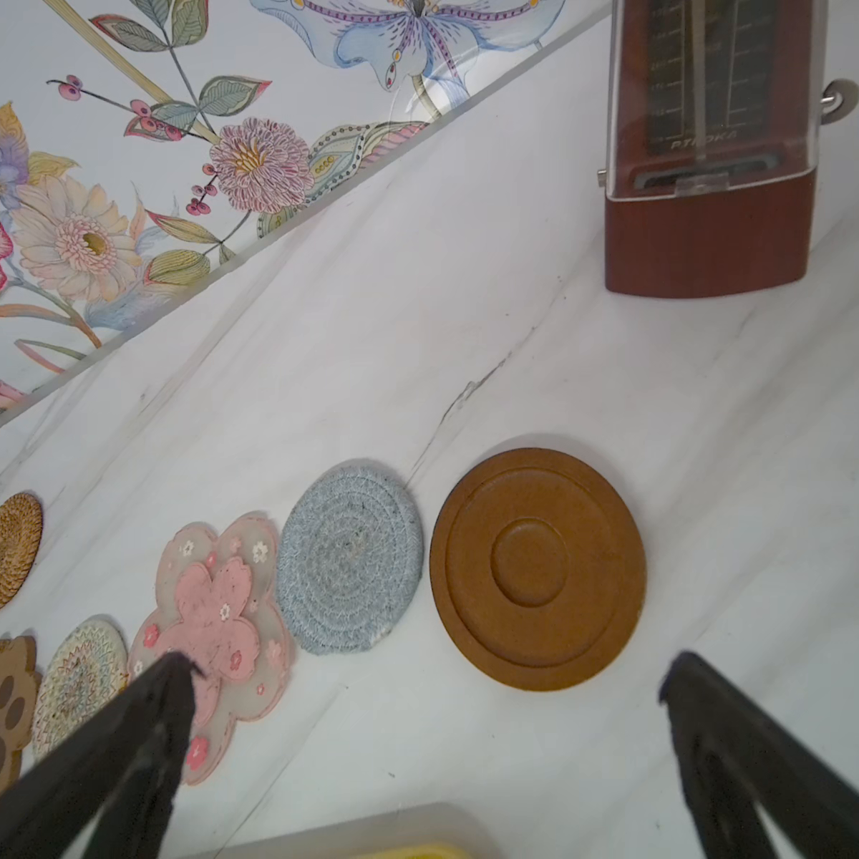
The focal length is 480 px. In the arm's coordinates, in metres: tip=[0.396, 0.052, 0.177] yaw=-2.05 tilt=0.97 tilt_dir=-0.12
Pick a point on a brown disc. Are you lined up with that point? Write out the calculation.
Brown disc: pixel (539, 562)
Where the gripper would land, going straight down: (570, 651)
Gap right in the picture ~ -0.010 m
Gap up in the picture ~ 0.037 m
Picture right, in the arm's axes = (cos(yaw), sin(yaw)) = (cos(-2.05), sin(-2.05)) = (-0.461, -0.887)
Picture up, in the arm's axes = (-sin(yaw), cos(yaw)) = (0.887, -0.461)
Move = gap right * picture right + gap up * picture up = -0.010 * (-0.461, -0.887) + 0.037 * (0.887, -0.461) = (0.037, -0.008) m
Goal = tip + move = (0.396, 0.052) + (0.037, -0.008) = (0.433, 0.044) m
Distance to move = sqrt(0.037**2 + (-0.008)**2) = 0.038 m
Lined up (within 0.02 m)? 0.038 >= 0.02, so no
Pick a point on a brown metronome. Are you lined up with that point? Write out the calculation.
Brown metronome: pixel (716, 112)
Where the gripper would land, going straight down: (570, 651)
Gap right in the picture ~ 0.094 m
Gap up in the picture ~ 0.181 m
Picture right, in the arm's axes = (cos(yaw), sin(yaw)) = (cos(-2.05), sin(-2.05)) = (-0.461, -0.887)
Picture up, in the arm's axes = (-sin(yaw), cos(yaw)) = (0.887, -0.461)
Move = gap right * picture right + gap up * picture up = 0.094 * (-0.461, -0.887) + 0.181 * (0.887, -0.461) = (0.117, -0.167) m
Goal = tip + move = (0.396, 0.052) + (0.117, -0.167) = (0.513, -0.115) m
Distance to move = sqrt(0.117**2 + (-0.167)**2) = 0.204 m
Lined up (within 0.02 m)? 0.204 >= 0.02, so no
